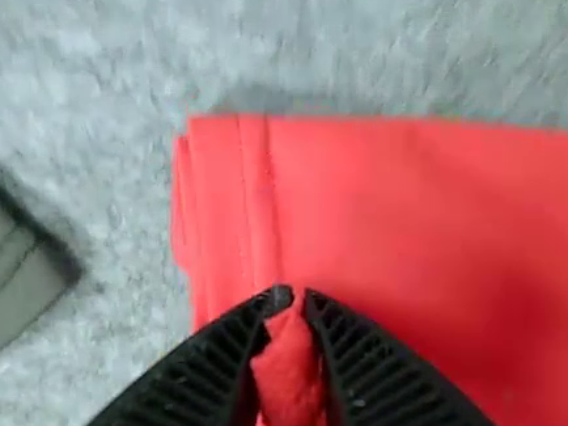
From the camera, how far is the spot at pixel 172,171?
~6.0 inches
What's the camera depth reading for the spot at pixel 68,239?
~6.4 inches
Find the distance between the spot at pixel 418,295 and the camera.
~5.6 inches
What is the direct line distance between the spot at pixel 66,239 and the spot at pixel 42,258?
~0.3 inches
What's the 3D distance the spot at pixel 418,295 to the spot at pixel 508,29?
~2.6 inches
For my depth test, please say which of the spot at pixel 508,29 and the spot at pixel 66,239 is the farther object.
the spot at pixel 66,239
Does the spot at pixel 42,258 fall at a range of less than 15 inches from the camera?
yes
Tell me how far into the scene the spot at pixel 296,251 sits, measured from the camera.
~5.6 inches
